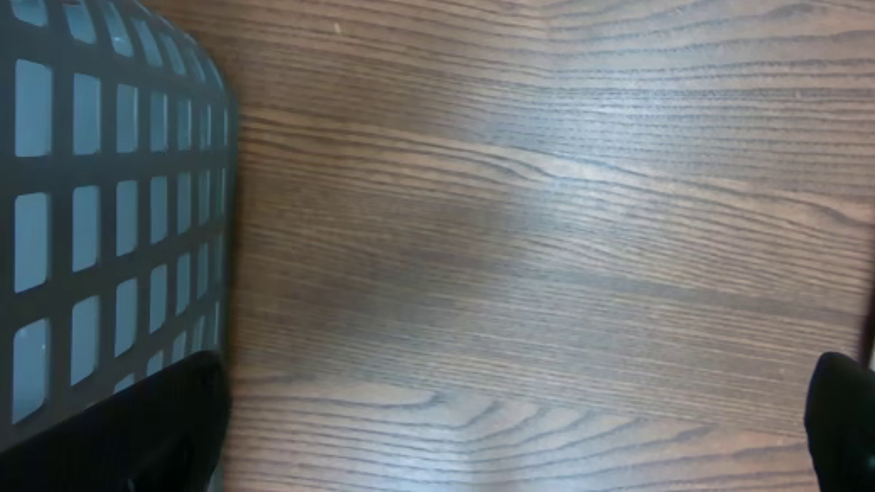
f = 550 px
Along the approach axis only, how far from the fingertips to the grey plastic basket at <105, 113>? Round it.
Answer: 10 cm.
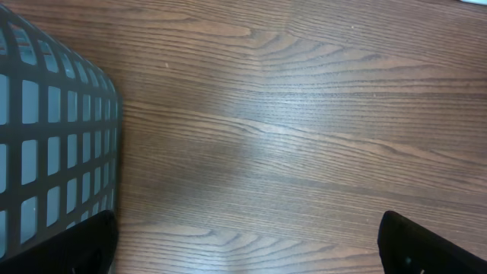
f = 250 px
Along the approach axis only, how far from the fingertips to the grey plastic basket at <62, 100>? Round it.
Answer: 10 cm.
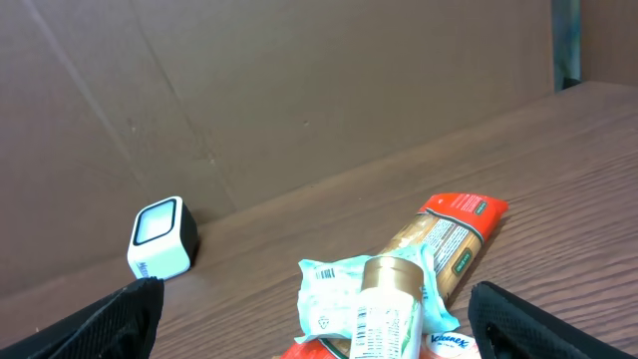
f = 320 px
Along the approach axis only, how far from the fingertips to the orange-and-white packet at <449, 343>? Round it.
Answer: 9 cm.
